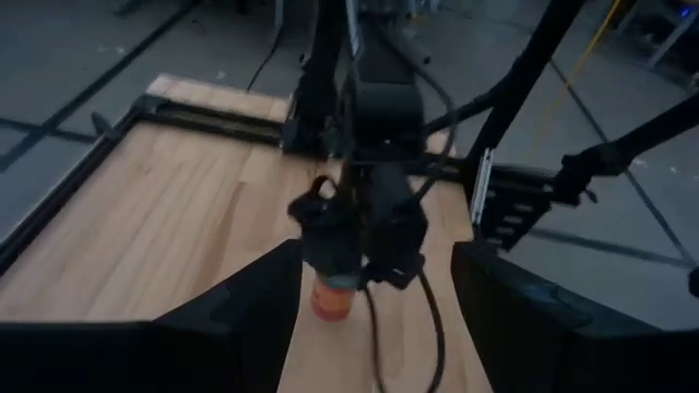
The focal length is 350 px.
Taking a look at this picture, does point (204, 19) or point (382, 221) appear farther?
point (204, 19)

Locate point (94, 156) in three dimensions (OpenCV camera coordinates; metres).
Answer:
(-0.474, -0.079, 0.644)

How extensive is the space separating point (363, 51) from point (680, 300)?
2.510 meters

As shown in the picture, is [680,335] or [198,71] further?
[198,71]

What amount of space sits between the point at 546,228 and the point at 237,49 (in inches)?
100.20

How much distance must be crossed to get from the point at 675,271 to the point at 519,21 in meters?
3.635

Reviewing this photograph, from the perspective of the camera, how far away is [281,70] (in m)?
2.662

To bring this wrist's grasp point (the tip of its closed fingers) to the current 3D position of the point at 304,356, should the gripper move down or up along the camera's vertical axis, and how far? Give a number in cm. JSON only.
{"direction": "down", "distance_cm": 19.8}

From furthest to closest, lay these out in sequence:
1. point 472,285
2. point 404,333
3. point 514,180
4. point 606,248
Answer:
point 606,248
point 514,180
point 404,333
point 472,285

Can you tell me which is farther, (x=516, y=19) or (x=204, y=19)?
(x=516, y=19)

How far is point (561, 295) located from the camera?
0.071 m

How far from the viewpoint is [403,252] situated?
1.114 feet

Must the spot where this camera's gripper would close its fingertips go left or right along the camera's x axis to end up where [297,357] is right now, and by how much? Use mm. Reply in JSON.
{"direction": "left", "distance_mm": 85}

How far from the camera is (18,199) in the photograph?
154.1cm

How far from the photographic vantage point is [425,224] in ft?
1.049

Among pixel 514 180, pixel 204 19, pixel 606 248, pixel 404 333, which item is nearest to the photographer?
pixel 404 333

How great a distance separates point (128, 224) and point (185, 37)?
105.83 inches

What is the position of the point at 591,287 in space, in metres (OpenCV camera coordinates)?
(1.280, 0.471, 1.871)

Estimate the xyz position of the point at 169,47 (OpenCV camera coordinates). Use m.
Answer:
(-1.347, -1.126, 2.594)

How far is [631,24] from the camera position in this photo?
173.22 inches

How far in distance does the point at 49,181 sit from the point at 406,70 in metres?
1.954

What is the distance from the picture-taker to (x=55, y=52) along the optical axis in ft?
7.511

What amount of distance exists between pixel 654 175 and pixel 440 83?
186.2cm

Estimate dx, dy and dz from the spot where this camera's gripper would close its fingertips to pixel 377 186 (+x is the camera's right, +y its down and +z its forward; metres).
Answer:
(0.013, -0.031, 0.213)

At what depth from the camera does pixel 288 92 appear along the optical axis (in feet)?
8.128

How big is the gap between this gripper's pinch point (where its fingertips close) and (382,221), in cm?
19.5

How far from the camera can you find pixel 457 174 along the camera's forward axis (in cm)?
80.3
